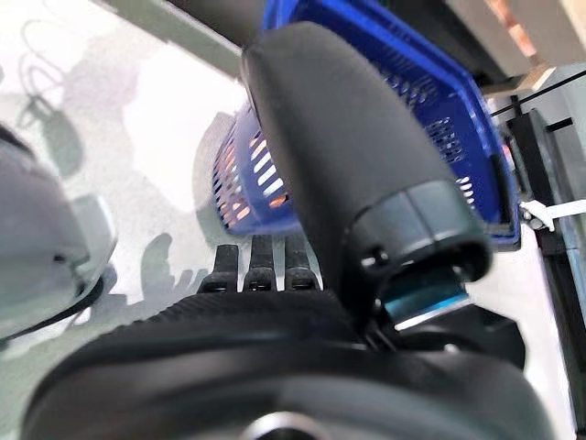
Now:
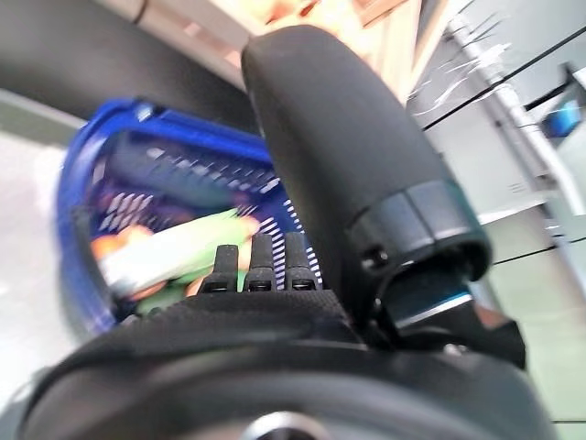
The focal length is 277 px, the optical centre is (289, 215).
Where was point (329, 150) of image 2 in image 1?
on the gripper
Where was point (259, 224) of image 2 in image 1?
hidden
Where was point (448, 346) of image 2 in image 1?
on the gripper
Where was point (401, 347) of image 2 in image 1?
on the gripper
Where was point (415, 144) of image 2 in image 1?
on the gripper
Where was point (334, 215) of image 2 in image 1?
on the gripper
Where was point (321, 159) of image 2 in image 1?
on the gripper
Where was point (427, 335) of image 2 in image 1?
on the gripper
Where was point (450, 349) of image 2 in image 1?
on the gripper
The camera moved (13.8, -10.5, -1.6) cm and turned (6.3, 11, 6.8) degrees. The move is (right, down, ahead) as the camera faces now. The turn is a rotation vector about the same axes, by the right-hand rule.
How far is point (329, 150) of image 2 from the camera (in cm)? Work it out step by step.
In image 1: it moves with the camera, so can't triangulate
Depth by eye ≈ 6.2 cm
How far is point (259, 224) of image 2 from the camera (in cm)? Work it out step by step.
In image 1: hidden, so can't triangulate
Depth by eye ≈ 61.3 cm
